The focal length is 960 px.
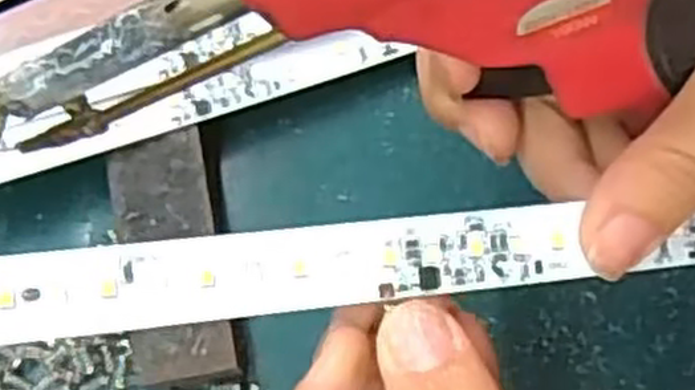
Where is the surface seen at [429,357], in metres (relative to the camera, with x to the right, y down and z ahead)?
(0.017, 0.034, 0.202)

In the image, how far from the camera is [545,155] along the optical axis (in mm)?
244

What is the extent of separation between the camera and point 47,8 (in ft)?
1.074

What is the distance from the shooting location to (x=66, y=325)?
19.0 centimetres

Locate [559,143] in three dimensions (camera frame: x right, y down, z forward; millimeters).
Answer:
(52, -12, 241)

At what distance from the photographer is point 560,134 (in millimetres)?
241

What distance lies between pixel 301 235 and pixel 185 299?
2.9cm

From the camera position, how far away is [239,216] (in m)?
0.327

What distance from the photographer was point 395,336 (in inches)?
8.07

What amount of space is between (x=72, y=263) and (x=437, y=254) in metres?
0.079

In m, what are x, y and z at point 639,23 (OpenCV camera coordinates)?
(0.060, -0.035, 0.203)

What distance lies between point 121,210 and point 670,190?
0.175 meters

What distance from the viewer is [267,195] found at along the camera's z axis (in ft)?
1.086

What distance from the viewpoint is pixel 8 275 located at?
187 mm

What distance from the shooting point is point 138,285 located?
0.638 feet
